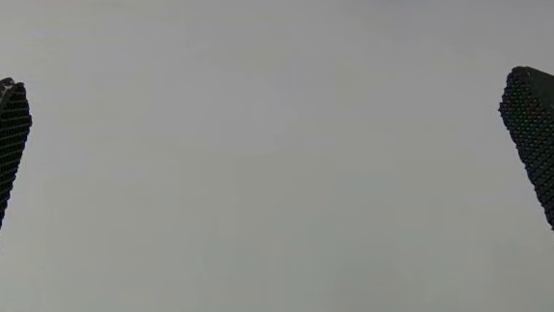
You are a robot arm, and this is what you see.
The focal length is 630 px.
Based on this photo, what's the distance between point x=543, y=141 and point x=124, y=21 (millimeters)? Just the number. 338
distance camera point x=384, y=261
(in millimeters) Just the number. 273
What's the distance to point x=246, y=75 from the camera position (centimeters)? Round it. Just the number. 37
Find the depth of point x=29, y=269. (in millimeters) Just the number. 256
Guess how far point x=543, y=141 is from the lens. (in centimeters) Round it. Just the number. 12
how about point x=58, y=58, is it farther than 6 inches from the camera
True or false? True
